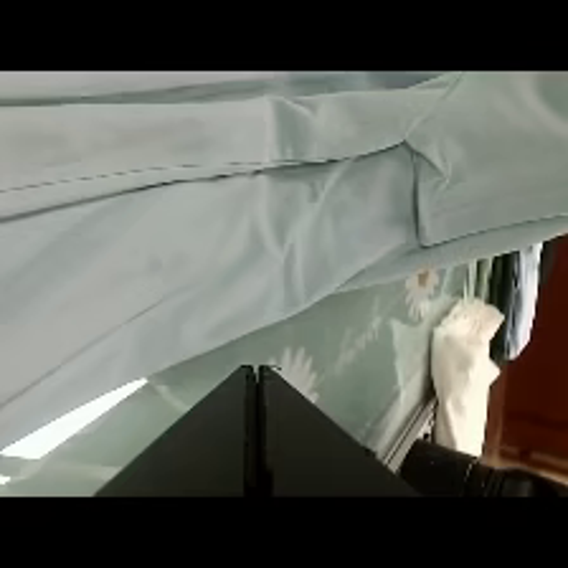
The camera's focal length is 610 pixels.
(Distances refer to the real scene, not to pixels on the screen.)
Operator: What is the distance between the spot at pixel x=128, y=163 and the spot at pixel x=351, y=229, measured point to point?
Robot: 18.8 cm
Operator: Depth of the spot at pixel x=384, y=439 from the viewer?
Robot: 66.5 cm
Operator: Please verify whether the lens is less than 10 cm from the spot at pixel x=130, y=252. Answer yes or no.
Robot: no
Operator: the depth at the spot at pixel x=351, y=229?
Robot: 42.8 cm
